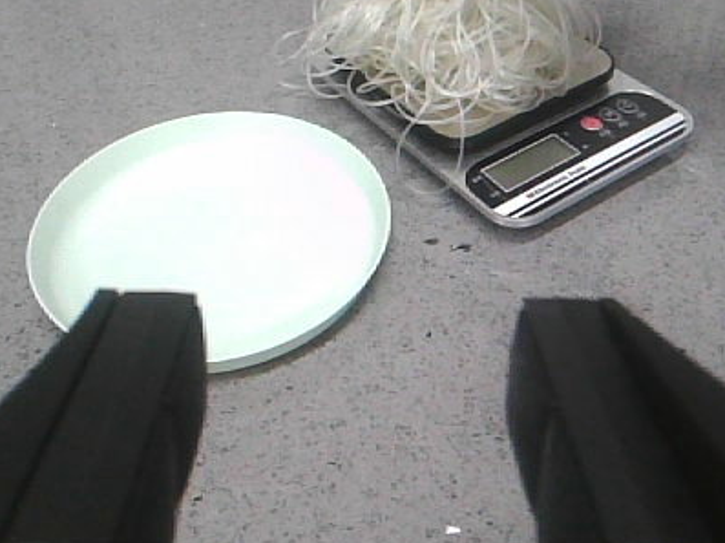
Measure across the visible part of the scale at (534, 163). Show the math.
Real size ≈ 16.2 cm
Edge pixels: (409, 154), (692, 123)
Size in pixels = √((692 - 409)² + (154 - 123)²) = 285 px
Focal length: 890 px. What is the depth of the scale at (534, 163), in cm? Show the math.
Distance from the camera = focal length × real size / size in pixels = 890 × 16.2 / 285 = 50.6 cm
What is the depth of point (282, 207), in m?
0.486
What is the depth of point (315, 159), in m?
0.507
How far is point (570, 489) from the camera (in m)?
0.088
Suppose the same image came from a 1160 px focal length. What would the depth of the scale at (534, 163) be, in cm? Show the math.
Distance from the camera = focal length × real size / size in pixels = 1160 × 16.2 / 285 = 65.9 cm
